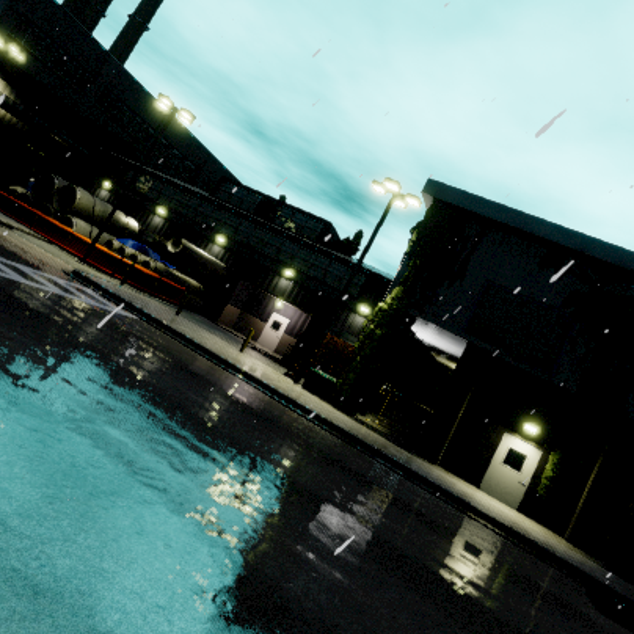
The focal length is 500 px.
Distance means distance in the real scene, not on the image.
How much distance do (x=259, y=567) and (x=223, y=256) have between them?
31789 mm

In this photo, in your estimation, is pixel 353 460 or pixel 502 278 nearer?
pixel 353 460

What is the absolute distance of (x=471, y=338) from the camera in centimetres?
1996

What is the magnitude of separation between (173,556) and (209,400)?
725 cm

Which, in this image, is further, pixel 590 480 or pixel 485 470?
pixel 485 470

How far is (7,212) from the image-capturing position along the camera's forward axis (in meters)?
31.2

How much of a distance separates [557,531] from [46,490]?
18193 mm

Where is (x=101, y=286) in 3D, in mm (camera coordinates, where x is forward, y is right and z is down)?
(21131, -8631, -1304)

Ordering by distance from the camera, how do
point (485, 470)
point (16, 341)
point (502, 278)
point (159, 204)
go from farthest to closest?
point (159, 204) → point (502, 278) → point (485, 470) → point (16, 341)

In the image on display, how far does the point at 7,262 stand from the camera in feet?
55.2

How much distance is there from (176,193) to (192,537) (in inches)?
1440

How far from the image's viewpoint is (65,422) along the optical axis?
6920 millimetres

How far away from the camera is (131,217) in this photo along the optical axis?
39713 mm

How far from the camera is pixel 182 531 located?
568 centimetres

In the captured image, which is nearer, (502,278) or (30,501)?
(30,501)

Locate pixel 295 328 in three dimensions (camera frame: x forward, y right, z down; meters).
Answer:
(35.30, -1.31, 0.74)

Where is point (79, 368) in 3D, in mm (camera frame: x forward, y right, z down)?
(9608, -4266, 895)

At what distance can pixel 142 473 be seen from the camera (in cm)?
659

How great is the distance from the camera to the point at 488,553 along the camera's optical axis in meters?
11.5

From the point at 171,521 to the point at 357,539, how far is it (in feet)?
11.4

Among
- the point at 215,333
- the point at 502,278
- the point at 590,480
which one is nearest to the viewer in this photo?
the point at 590,480

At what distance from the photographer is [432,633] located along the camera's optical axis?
20.4 feet

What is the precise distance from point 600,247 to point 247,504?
56.2ft
